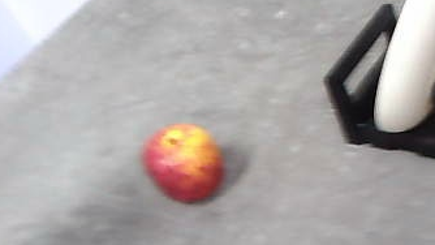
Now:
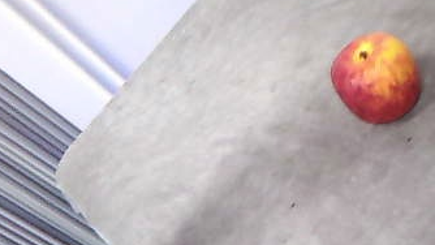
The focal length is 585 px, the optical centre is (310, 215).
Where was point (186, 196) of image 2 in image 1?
out of view
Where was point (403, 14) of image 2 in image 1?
[201, 114]
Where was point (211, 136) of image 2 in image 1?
[7, 223]
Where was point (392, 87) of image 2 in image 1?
[199, 168]
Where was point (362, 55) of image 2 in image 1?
[170, 141]
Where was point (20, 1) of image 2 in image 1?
out of view
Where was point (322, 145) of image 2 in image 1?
[132, 224]
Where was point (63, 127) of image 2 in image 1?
out of view
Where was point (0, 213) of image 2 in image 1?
out of view
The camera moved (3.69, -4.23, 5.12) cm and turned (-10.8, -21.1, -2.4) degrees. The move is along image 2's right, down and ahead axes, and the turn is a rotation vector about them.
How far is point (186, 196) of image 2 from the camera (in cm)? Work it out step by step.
Same point in image 1: out of view, so can't triangulate
Estimated depth ~ 64.3 cm
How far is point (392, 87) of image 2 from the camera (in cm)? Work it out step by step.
Same point in image 1: (199, 168)
Lens distortion: small
With the camera's turn undone = (199, 168) rotated by (10.8, 21.1, 2.4) degrees = (422, 53)
Parallax in y = 53 - 87 = -34 px
Pixels from centre = 53 - 215 = -162 px
Depth = (focal length * move down - pixels from centre * move ahead) / parallax = (585 * (-4.23) - (-162) * 5.12) / (-34) = (-2474.55 - (-829.44)) / (-34) = -1645.11 / (-34) = 48.4 cm
